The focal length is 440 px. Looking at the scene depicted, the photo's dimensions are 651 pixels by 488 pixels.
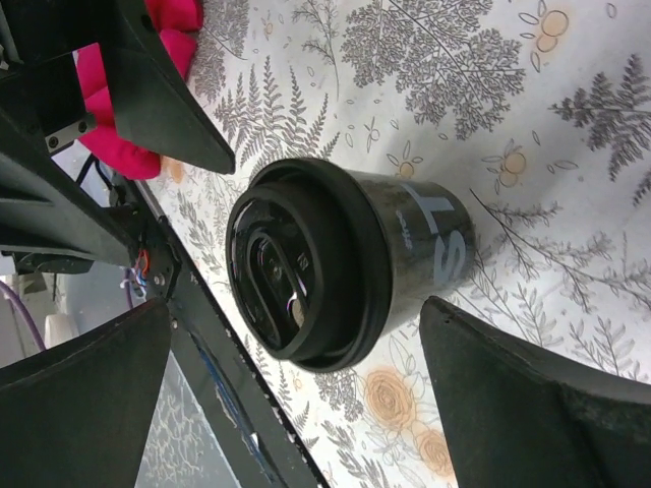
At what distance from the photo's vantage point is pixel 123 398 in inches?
4.11

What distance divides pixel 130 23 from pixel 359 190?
13.6cm

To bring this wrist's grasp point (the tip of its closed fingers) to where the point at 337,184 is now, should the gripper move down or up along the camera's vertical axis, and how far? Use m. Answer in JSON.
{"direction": "up", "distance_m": 0.041}

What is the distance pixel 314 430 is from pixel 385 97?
0.829ft

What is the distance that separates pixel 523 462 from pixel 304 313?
93mm

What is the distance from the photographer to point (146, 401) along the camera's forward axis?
0.396 feet

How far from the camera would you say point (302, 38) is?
30.5 centimetres

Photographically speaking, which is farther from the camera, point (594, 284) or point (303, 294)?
point (594, 284)

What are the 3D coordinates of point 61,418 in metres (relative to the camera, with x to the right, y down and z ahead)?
(-0.049, 0.032, 0.077)

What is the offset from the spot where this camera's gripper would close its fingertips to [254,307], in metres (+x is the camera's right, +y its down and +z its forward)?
(-0.020, 0.007, 0.038)

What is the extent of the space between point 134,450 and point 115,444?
0.045ft

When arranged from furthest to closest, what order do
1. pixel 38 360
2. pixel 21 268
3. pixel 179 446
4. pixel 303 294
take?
1. pixel 179 446
2. pixel 21 268
3. pixel 303 294
4. pixel 38 360

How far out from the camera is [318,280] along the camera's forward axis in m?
0.150

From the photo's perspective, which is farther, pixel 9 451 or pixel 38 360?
pixel 38 360

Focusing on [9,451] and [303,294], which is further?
[303,294]

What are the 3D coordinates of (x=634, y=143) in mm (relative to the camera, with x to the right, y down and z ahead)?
(122, -40, 182)

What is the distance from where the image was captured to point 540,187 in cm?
20.8

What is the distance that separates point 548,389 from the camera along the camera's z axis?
0.075 metres

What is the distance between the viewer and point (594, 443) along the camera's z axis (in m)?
0.064

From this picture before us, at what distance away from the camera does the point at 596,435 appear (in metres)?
0.063

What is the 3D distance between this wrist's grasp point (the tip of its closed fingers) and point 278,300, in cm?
3.4

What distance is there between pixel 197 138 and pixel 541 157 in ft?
0.535

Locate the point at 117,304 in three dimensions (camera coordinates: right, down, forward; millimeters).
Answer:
(-320, 93, 653)

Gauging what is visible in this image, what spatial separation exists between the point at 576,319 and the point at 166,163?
41.8 cm

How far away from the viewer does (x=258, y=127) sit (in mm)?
352

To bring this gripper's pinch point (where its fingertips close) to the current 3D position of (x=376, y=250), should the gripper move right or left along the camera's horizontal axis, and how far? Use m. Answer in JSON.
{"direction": "right", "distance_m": 0.028}

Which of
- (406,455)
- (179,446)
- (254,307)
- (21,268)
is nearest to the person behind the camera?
(254,307)
